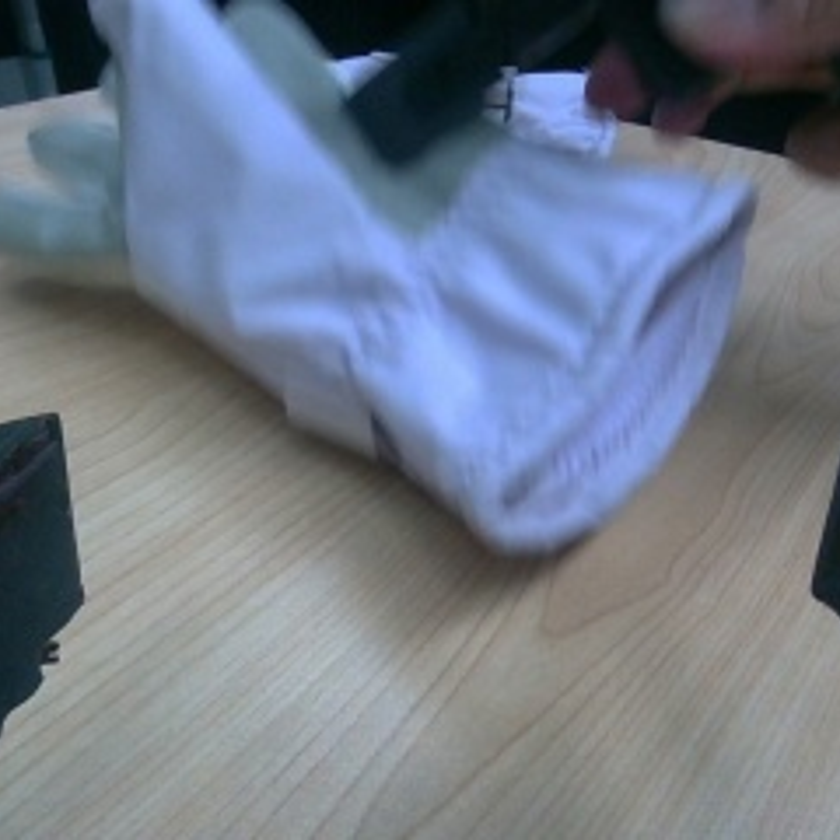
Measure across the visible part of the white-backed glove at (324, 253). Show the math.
Physical span ≈ 16.4 cm
Edges: (122, 175), (694, 396)
Span in pixels = √((694 − 122)² + (396 − 175)²) = 613 px
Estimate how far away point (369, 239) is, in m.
0.187
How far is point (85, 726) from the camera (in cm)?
14.0
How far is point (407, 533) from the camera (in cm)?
18.2
